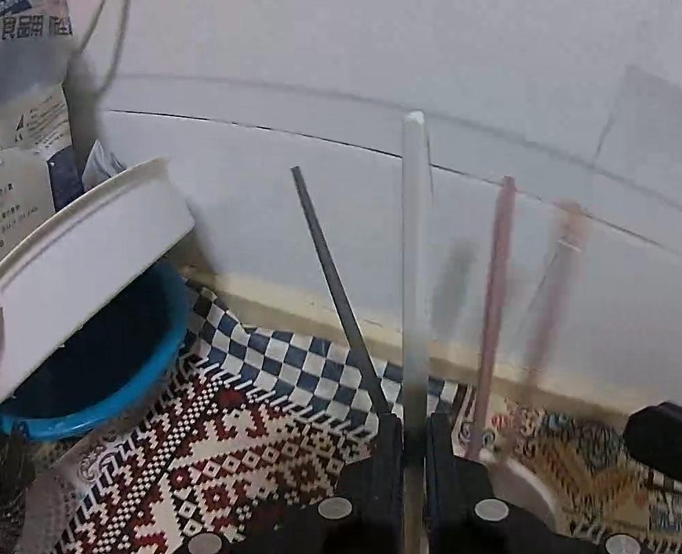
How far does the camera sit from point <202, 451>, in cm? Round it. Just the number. 26
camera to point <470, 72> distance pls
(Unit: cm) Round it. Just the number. 20
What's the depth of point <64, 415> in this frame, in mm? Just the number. 206
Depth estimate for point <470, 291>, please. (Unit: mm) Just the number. 272
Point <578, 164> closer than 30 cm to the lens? yes
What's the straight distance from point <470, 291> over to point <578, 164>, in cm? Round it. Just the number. 11
